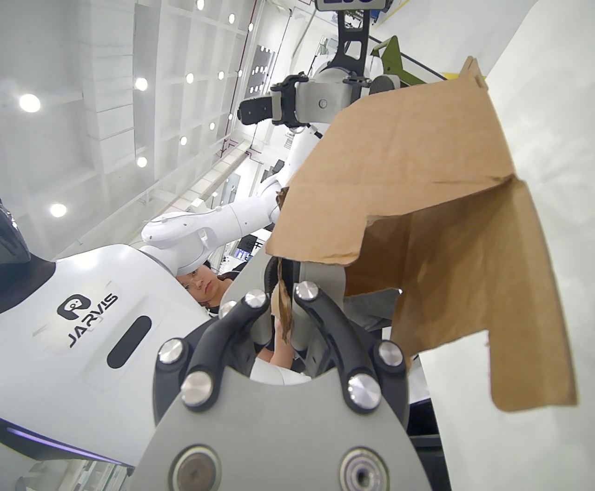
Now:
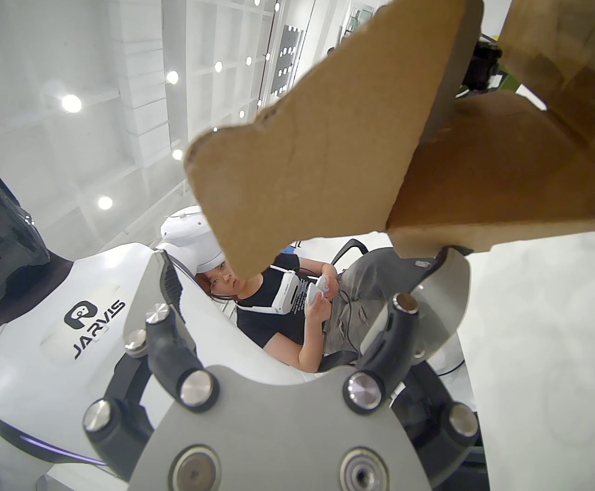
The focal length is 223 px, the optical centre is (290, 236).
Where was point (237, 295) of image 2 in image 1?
[208, 301]
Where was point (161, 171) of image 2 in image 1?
[123, 179]
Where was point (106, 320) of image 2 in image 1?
[100, 311]
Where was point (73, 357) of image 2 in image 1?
[68, 346]
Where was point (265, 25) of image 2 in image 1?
[238, 43]
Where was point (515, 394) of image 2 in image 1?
[456, 363]
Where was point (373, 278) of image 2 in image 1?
hidden
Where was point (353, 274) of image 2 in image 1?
hidden
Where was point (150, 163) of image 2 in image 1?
[111, 169]
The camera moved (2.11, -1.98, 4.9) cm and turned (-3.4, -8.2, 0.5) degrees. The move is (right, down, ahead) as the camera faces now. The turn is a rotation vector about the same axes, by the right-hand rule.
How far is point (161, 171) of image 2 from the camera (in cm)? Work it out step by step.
Match in image 1: (123, 179)
Lens distortion: small
With the camera's turn undone = (123, 179) rotated by (3.4, 8.2, -0.5) degrees = (166, 172)
Shift in x = 166 - 161 = 5 px, too small to triangulate
Depth by eye ≈ 470.7 cm
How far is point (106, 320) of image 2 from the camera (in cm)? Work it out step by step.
Match in image 1: (100, 311)
Lens distortion: too large to triangulate
Depth by eye ≈ 24.6 cm
